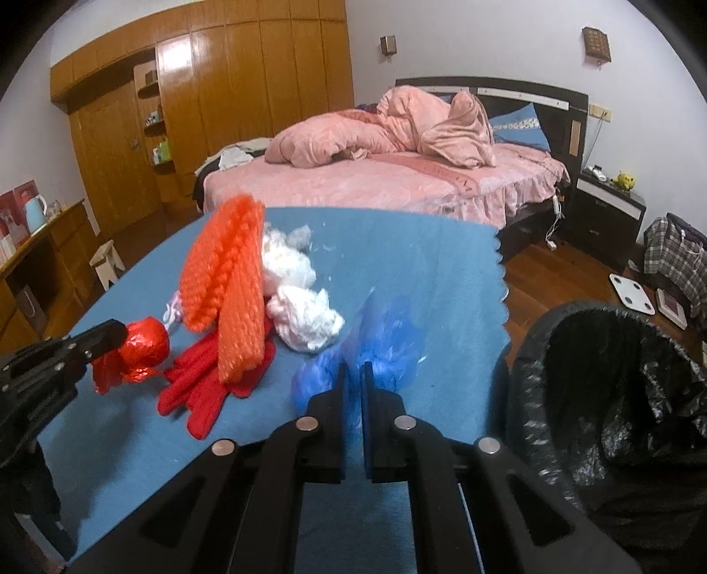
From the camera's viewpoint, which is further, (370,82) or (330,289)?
(370,82)

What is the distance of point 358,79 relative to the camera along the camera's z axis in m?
2.619

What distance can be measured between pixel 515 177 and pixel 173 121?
304.6 cm

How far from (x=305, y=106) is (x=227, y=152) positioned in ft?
6.318

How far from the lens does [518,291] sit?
101.5 cm

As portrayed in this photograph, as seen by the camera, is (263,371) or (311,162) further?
(311,162)

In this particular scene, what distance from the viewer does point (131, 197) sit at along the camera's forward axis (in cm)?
228.9

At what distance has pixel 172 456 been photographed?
0.142m

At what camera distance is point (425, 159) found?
3.149ft

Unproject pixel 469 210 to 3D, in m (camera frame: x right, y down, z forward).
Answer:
(0.382, -0.301, 0.809)

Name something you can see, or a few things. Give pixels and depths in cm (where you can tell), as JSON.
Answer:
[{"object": "bin", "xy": [619, 389]}, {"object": "shiny red bag", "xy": [144, 347], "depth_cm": 14.8}, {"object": "blue bag", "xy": [380, 340]}]

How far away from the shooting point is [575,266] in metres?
1.123

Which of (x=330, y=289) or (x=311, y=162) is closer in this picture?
(x=330, y=289)

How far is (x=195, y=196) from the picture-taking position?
1.493 metres

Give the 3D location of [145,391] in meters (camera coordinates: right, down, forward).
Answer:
(-0.191, 0.083, 0.185)

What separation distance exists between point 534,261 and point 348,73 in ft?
10.659

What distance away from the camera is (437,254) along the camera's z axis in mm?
317

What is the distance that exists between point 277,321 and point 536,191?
54.58 inches
